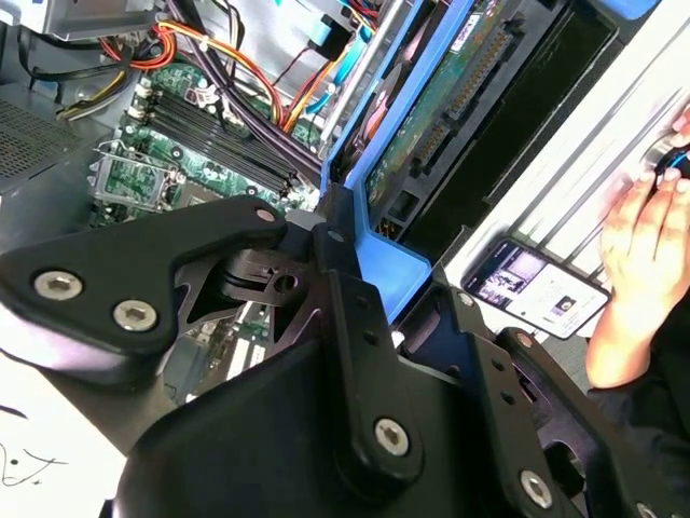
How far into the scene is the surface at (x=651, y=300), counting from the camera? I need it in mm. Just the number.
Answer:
440
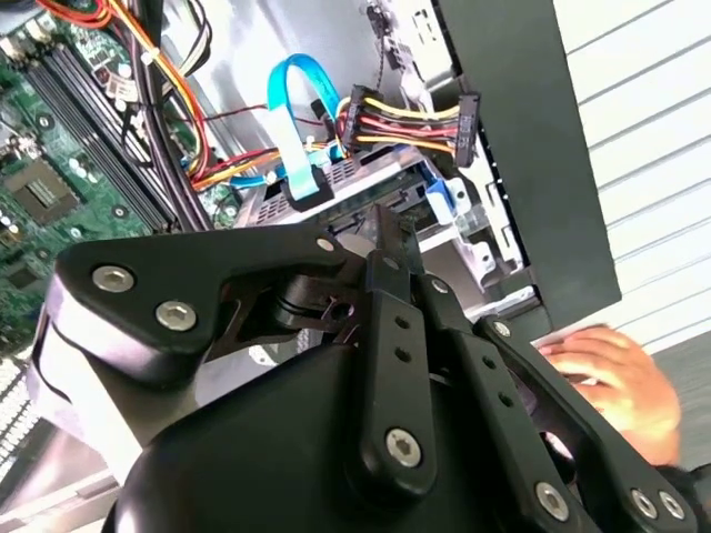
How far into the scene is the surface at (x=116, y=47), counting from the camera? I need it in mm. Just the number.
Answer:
278
